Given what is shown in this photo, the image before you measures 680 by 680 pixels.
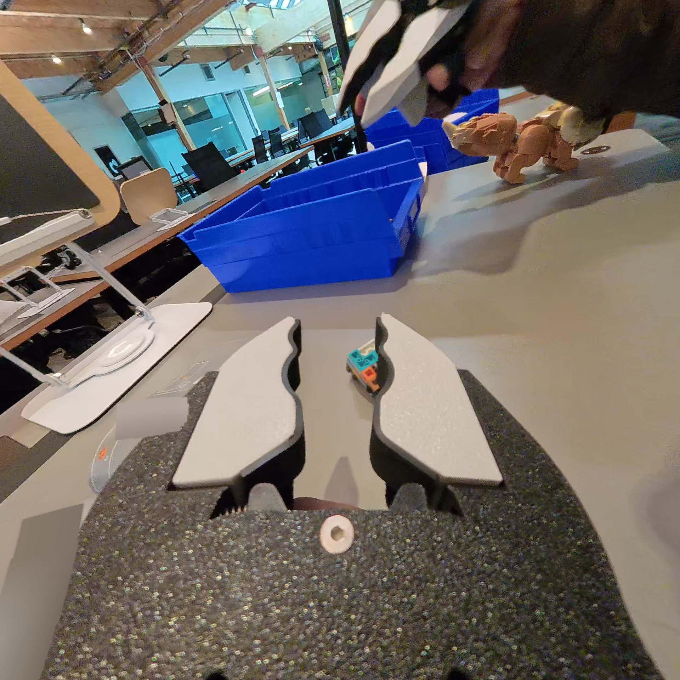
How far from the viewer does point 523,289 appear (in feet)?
0.83

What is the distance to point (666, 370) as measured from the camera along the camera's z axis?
165 millimetres

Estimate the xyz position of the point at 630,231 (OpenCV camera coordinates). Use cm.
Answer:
(27.2, -10.2, 26.8)

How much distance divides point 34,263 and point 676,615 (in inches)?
80.43

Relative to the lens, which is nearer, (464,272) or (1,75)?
(464,272)

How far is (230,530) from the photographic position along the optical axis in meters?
0.05

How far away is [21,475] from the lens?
0.27 metres

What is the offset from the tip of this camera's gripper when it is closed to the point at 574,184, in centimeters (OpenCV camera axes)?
(30.4, -19.2, 22.5)

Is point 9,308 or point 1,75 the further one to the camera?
point 9,308

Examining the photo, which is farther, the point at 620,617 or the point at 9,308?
the point at 9,308

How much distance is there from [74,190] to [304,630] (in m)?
0.54

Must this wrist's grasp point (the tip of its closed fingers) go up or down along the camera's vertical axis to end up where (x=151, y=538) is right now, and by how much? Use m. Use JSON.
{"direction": "down", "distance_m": 0.046}

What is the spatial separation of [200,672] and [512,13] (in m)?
0.42

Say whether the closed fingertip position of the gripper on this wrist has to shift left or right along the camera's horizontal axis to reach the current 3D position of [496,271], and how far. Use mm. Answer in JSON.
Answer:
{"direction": "right", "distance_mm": 156}

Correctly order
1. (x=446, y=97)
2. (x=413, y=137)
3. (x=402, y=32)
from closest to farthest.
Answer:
(x=402, y=32) → (x=446, y=97) → (x=413, y=137)

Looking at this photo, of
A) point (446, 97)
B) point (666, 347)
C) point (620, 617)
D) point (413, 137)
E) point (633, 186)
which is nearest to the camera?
point (620, 617)

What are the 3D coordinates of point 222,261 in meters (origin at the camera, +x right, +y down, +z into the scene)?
(-0.164, -0.109, 0.397)

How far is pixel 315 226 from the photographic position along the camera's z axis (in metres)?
0.31

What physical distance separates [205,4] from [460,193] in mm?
7221

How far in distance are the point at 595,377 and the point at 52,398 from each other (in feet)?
1.81

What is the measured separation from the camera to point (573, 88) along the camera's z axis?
0.959 ft

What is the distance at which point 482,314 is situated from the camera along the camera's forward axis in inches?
9.68

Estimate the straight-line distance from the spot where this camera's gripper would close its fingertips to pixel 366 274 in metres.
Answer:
0.21

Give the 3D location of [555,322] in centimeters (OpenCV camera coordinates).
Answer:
(16.3, -1.3, 21.5)

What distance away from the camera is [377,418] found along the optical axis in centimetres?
7.7

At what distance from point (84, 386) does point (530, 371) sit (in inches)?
18.72

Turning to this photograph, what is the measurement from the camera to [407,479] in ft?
0.23
